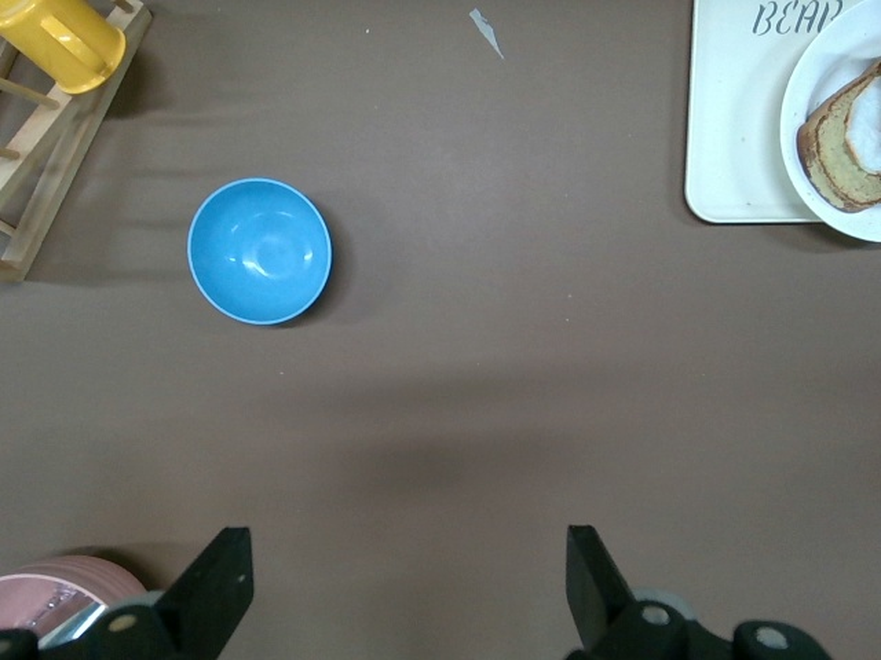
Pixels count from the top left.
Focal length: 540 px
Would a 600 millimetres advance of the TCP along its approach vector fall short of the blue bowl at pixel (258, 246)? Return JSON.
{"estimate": false}
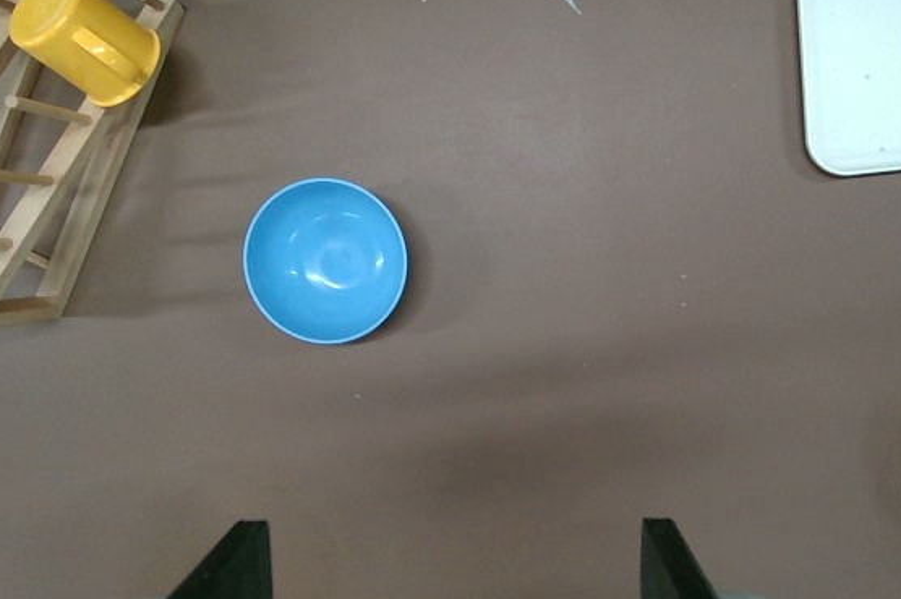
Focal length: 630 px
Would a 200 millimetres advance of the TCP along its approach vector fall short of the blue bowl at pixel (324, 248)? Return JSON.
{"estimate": true}
